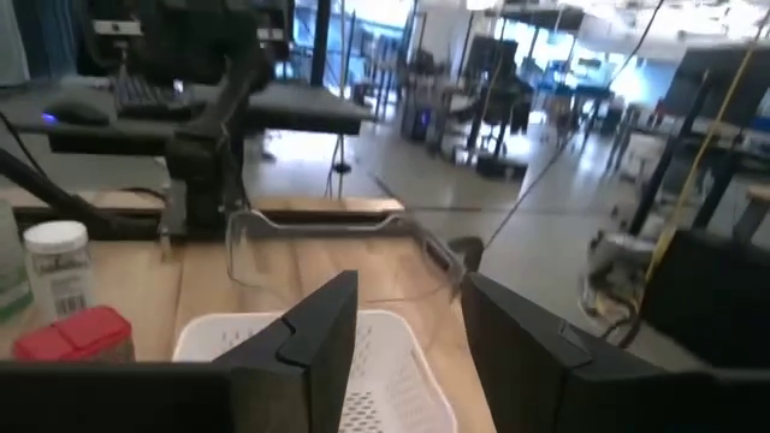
What translation, in centimetres, carries the fingertip point onto the small bottle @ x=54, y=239? Express it along the camera axes: x forward, y right, z down. (24.8, -31.3, 0.1)
